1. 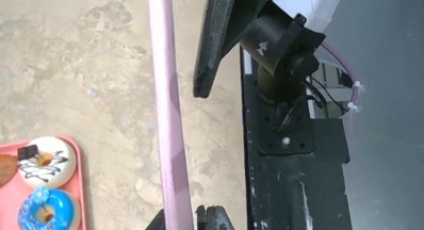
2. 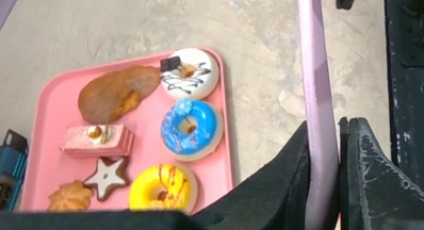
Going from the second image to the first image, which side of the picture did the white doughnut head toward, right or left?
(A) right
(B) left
(B)

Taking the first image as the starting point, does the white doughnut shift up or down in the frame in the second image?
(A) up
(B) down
(A)

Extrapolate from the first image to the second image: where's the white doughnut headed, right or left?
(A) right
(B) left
(A)

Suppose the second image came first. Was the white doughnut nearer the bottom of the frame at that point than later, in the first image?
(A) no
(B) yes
(A)

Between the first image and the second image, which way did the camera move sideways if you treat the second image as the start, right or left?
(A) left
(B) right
(B)

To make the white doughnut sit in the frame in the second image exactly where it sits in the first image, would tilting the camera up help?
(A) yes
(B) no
(A)

